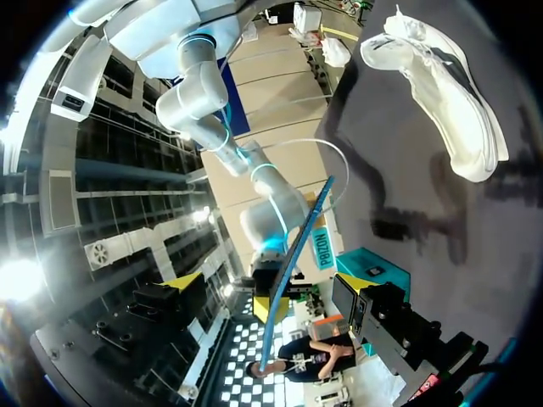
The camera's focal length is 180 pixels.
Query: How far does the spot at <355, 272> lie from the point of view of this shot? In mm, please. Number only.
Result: 522
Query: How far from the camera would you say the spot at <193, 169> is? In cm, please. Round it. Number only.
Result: 794
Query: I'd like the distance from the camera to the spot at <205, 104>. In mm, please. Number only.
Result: 354
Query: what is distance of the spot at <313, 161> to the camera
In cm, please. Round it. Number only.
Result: 217
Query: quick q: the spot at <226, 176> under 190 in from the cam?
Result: Yes
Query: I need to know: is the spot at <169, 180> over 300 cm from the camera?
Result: Yes
